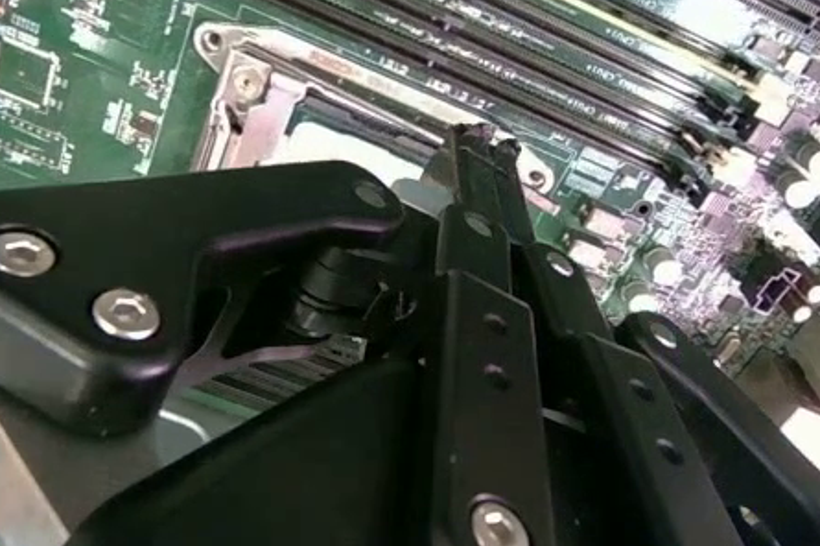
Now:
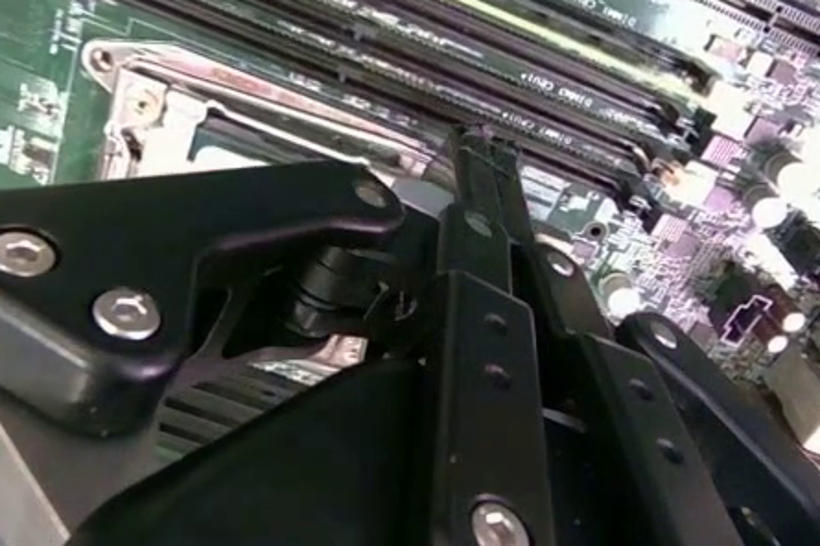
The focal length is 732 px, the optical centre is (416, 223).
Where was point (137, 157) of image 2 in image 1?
[237, 131]
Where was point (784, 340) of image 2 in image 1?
[808, 311]
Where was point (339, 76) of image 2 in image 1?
[428, 62]
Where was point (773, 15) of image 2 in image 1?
[813, 19]
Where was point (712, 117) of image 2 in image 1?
[756, 106]
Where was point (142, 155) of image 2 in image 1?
[242, 129]
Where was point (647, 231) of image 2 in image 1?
[694, 207]
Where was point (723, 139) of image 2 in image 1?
[766, 126]
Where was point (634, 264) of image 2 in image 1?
[676, 240]
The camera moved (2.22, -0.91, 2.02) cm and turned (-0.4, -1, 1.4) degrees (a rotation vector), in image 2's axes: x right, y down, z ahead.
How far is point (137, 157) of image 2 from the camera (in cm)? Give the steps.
Match in image 1: (237, 131)
Lens distortion: small
Corrected for the turn = (237, 131) rotated by (0.4, 1, -1.4) degrees = (248, 130)
Parallax in x = 248 − 137 = 111 px
Pixels from centre = 248 − 416 = -168 px
Depth = (focal length × move right − pixels from centre × move ahead) / parallax = (732 × 2.22 − (-168) × 2.02) / 111 = (1625.04 − (-339.36)) / 111 = 1964.4 / 111 = 17.7 cm
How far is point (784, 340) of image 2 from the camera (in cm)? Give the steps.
Match in image 1: (808, 311)
Lens distortion: small
Corrected for the turn = (808, 311) rotated by (0.4, 1, -1.4) degrees = (826, 297)
Parallax in y = 297 − 340 = -43 px
Pixels from centre = 297 − 223 = 74 px
Depth = (focal length × move down − pixels from centre × move ahead) / parallax = (732 × (-0.91) − 74 × 2.02) / (-43) = (-666.12 − 149.48) / (-43) = -815.6 / (-43) = 19.0 cm
